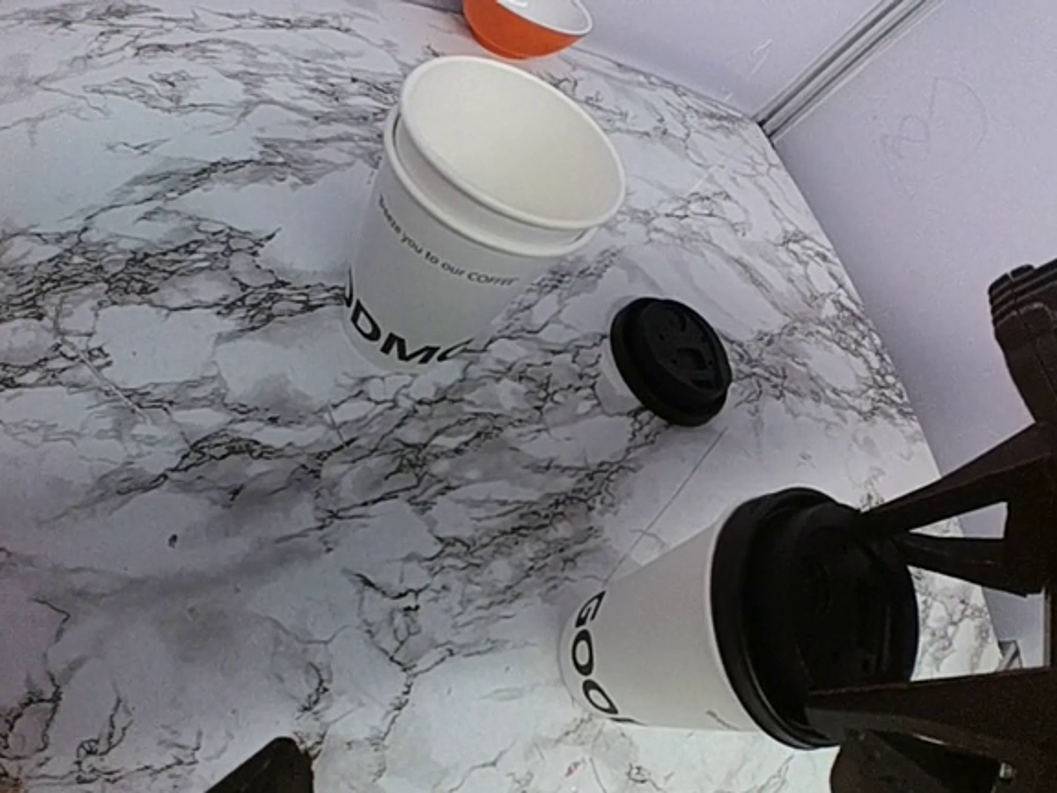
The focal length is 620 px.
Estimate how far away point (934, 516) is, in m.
0.184
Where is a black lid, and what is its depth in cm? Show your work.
Location: (670, 354)
Edges: (622, 310), (719, 407)
Apparent size = sqrt((719 - 622)^2 + (407 - 310)^2) = 137 px
True size ≈ 8.4 cm
Distance = focal length * true size / apparent size = 620 * 8.4 / 137 = 38.0 cm
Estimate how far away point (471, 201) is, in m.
0.178
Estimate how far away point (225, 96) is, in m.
0.286
